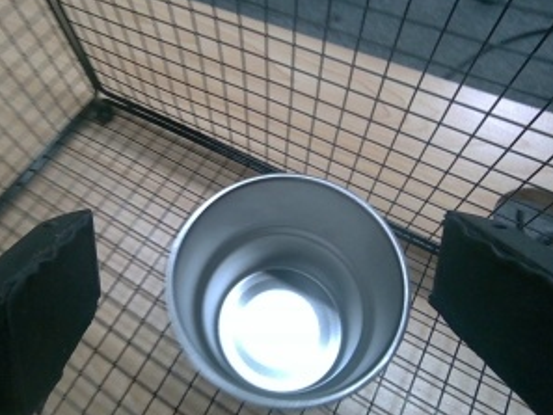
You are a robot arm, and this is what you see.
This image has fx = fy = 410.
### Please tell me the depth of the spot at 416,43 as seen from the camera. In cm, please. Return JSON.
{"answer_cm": 89.9}

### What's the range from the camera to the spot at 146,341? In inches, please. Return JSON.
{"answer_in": 8.2}

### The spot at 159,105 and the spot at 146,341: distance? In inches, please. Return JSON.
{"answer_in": 6.4}

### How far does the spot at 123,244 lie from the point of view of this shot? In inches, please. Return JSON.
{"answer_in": 9.2}

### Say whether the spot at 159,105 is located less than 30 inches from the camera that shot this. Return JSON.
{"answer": true}

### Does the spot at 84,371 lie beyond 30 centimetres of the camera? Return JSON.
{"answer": false}

